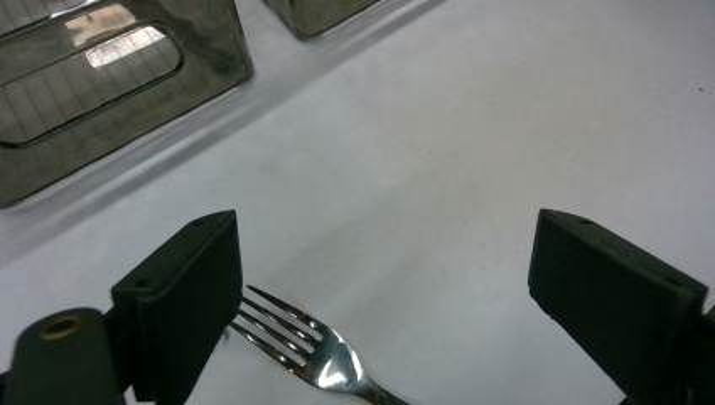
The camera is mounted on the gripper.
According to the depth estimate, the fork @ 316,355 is 6.3 in from the camera.
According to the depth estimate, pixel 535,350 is 6.5 in from the camera.
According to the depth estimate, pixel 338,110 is 8.2 in from the camera.
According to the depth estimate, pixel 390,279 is 6.9 in from the camera.
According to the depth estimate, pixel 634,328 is 2.6 in from the camera.
